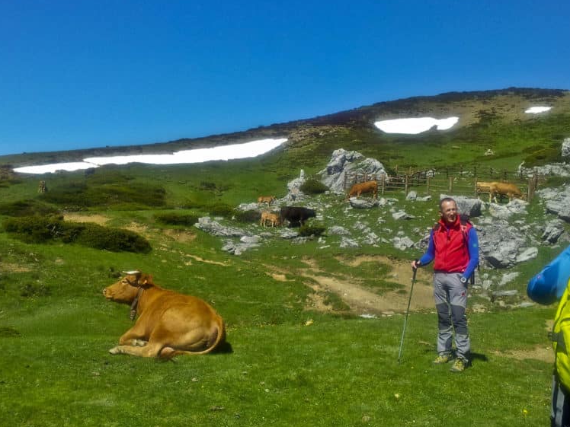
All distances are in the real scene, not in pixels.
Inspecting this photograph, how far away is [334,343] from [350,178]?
41570 mm

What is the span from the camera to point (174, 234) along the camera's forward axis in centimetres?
3632

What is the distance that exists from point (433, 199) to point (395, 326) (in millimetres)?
26796

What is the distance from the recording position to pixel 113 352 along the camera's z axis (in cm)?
1062

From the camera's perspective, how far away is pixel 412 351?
450 inches

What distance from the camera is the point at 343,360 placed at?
35.3ft

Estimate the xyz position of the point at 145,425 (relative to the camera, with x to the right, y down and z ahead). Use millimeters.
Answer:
(-2102, 3177, 7143)

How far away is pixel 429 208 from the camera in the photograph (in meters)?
37.5

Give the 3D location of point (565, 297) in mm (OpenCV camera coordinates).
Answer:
(2254, 672, 3946)

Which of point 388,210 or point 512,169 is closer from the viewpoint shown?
point 388,210

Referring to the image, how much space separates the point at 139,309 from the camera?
1206 centimetres

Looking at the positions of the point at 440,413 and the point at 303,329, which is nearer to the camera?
the point at 440,413

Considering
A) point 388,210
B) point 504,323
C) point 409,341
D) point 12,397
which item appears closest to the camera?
point 12,397

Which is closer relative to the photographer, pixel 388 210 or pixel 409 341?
pixel 409 341

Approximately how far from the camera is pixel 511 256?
25.8 meters

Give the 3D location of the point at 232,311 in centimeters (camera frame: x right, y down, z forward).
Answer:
(-218, 408, 1980)

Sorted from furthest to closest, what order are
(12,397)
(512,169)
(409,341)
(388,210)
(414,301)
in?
(512,169)
(388,210)
(414,301)
(409,341)
(12,397)

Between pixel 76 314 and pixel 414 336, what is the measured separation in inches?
430

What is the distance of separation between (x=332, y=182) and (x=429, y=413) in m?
48.8

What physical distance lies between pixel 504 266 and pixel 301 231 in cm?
1534

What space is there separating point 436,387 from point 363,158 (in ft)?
170

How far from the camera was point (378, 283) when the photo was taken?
25589 millimetres

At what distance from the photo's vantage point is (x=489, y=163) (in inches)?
2480
